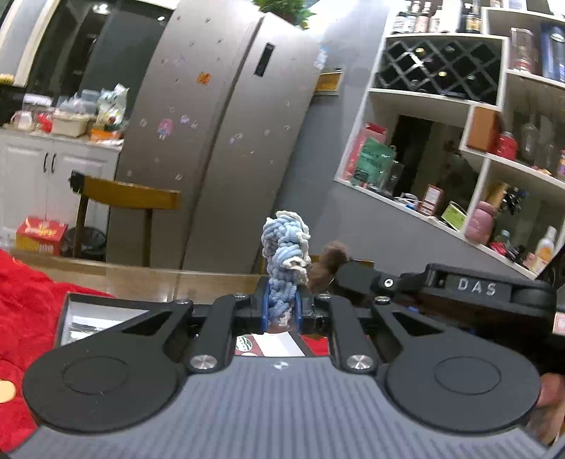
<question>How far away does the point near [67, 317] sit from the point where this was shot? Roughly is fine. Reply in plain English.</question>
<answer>9 inches, roughly.</answer>
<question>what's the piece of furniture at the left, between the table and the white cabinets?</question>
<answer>It's a wooden chair.</answer>
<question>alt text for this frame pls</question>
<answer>A gripper holds a braided rope-like item above a table in a kitchen area, with a grey fridge and white shelving behind.</answer>
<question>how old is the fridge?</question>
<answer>can't tell from the photo</answer>
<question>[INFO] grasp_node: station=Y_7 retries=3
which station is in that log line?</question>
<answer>The station is Y_7.</answer>
